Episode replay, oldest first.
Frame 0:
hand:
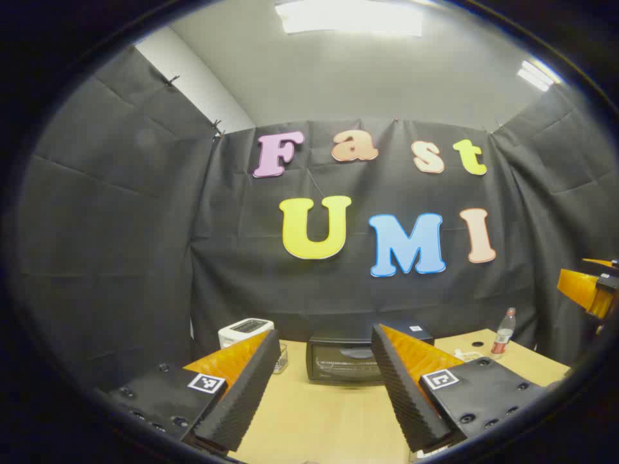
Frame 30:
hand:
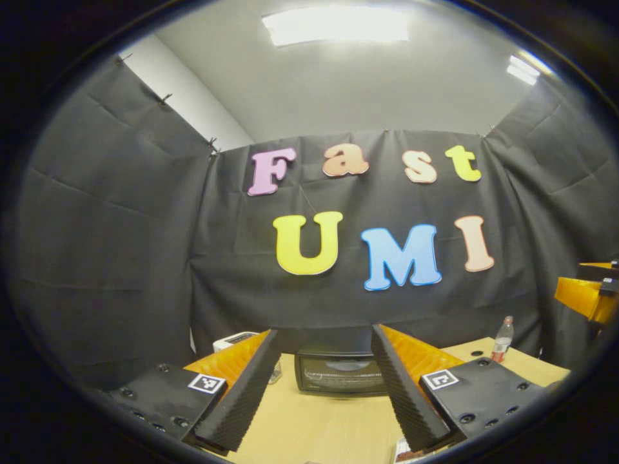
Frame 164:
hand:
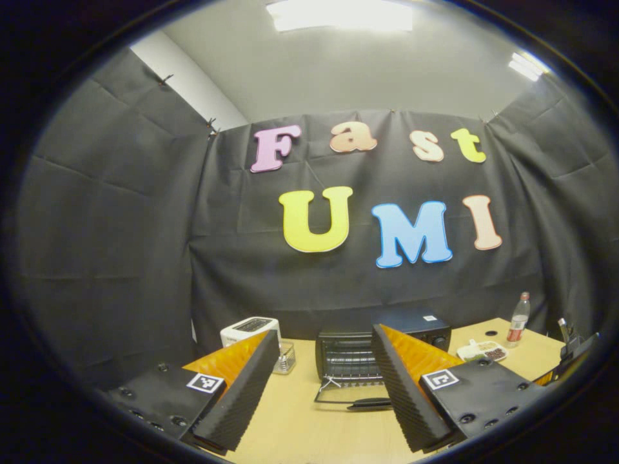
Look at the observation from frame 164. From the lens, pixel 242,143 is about 120.0cm away.
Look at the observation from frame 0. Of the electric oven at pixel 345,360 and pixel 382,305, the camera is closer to the electric oven at pixel 345,360.
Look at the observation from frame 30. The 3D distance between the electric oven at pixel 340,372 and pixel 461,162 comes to 142.5cm.
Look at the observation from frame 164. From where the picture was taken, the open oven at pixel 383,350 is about 10.0cm away.
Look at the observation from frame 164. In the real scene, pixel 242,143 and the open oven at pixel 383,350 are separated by 141.6cm, point to point.
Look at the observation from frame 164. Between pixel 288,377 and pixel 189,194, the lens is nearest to pixel 288,377.
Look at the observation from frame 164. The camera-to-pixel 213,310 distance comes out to 92.3cm.
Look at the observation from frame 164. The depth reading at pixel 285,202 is 101.6cm.
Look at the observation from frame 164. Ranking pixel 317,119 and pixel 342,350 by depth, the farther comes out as pixel 317,119.
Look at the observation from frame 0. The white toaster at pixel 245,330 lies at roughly 63.0cm from the camera.
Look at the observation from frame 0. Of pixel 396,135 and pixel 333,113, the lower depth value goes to pixel 396,135.
